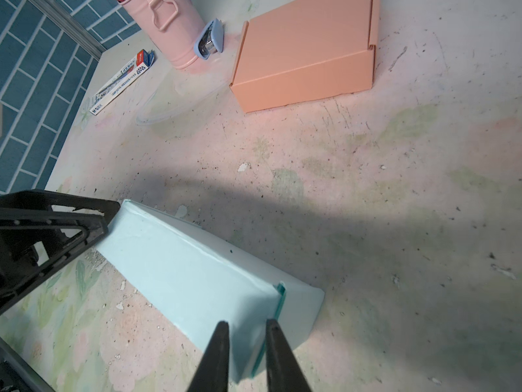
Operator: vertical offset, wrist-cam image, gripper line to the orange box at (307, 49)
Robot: up 0.118 meters
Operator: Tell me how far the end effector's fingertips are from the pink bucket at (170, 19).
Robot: roughly 0.419 meters
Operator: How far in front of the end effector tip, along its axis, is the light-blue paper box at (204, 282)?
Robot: roughly 0.028 meters
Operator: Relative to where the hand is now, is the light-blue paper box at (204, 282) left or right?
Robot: left
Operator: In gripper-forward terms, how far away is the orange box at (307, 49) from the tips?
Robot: roughly 0.204 meters
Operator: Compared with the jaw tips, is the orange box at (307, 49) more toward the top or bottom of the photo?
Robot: top
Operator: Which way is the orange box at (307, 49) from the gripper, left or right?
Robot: right
